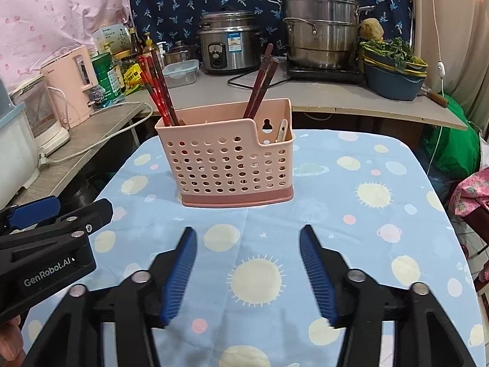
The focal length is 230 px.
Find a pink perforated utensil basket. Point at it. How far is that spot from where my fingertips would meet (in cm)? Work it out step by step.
Where the fingertips would meet: at (250, 238), depth ≈ 12.9 cm
Pink perforated utensil basket: at (220, 159), depth ≈ 31.1 cm
Forward = object depth - fingertip depth = 31.1 - 12.9 = 18.2 cm
Right of the fingertips ≈ -3.8 cm
Down from the fingertips ≈ -5.8 cm
Straight-line distance = √(forward² + right² + down²) = √(18.2² + (-3.8)² + (-5.8)²) = 19.5 cm
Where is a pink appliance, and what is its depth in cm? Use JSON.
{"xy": [70, 72], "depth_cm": 50.9}
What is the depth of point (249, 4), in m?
0.869
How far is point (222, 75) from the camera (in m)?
0.860
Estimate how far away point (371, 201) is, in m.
0.337
